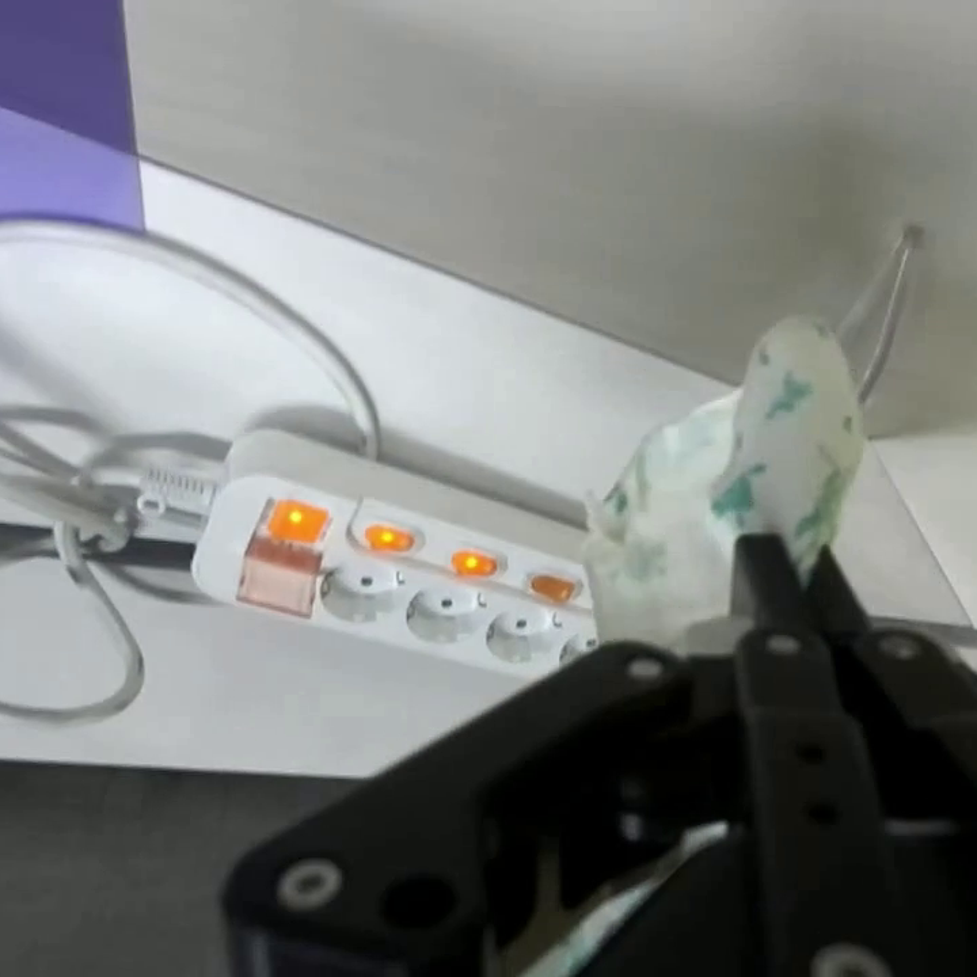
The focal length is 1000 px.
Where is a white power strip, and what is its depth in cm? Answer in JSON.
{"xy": [346, 544], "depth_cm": 45.2}
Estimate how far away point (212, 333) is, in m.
0.43
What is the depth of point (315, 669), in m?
0.56
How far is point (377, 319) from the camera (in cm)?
43.5
